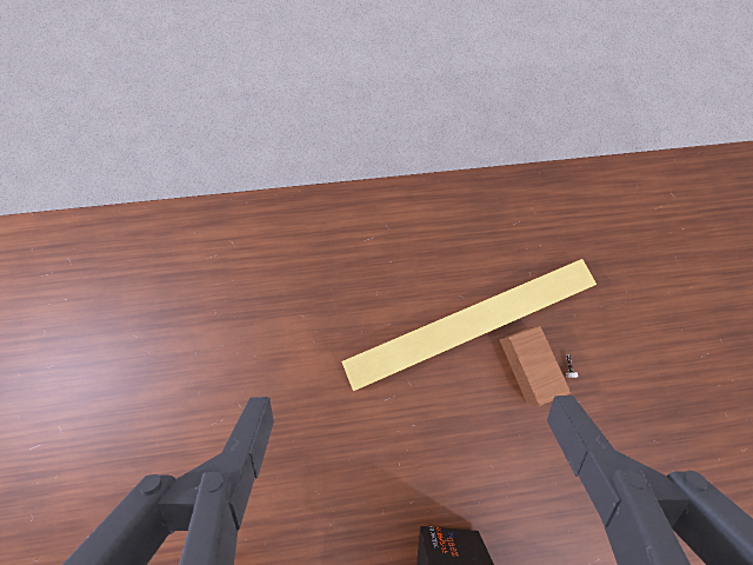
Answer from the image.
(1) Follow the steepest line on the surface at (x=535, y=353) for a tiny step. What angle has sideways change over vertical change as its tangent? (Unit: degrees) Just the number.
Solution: 90
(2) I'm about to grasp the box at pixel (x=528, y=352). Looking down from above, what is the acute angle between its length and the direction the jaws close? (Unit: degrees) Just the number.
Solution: 70
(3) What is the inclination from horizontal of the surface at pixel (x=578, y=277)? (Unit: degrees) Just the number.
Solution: 0
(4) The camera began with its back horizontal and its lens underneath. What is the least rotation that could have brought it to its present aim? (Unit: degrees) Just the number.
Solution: 13
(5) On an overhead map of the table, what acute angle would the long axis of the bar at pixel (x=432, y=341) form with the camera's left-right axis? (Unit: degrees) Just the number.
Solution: 23
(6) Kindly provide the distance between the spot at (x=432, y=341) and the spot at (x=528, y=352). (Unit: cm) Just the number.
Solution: 8.6
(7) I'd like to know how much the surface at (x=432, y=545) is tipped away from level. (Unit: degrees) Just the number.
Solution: 79
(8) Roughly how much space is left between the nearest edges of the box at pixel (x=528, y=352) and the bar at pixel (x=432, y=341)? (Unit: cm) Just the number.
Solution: 1.1
